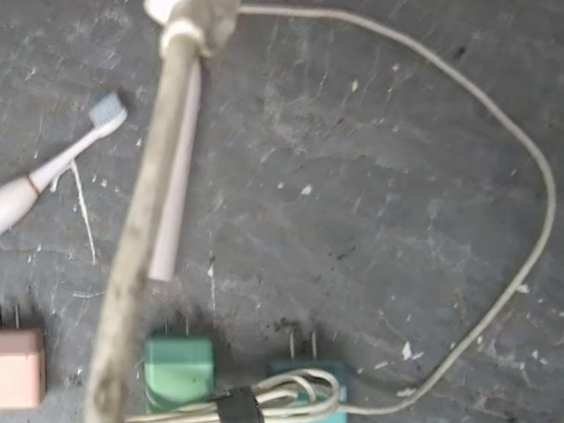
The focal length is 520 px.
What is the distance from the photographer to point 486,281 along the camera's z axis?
0.39 m

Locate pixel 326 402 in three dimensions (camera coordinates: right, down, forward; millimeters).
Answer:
(23, 105, 328)

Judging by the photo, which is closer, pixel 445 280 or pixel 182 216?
pixel 182 216

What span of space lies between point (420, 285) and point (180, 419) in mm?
171

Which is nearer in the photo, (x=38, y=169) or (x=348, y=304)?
(x=38, y=169)

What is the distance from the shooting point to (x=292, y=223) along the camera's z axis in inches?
14.26

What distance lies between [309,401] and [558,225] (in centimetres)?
18.7

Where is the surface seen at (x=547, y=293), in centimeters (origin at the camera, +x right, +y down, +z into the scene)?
(14.9, 5.0, 39.7)

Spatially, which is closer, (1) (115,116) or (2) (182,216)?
(1) (115,116)

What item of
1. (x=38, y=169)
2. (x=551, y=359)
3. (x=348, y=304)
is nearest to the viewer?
(x=38, y=169)

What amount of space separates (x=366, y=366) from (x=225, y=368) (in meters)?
0.09

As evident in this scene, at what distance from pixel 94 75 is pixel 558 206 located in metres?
0.30

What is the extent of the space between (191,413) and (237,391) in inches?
1.28

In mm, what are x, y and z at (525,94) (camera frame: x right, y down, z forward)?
(137, -65, 408)

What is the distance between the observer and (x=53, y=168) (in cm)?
31.4

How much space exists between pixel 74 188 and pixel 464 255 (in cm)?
25.0

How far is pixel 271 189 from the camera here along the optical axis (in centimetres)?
36.2

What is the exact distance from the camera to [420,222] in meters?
0.38

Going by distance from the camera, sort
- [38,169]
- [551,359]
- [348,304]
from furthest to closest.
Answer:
[551,359], [348,304], [38,169]

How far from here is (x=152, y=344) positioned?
309mm

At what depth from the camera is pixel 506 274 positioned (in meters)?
0.39

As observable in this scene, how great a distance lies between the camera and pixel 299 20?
1.244ft

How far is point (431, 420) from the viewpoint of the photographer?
0.37 meters
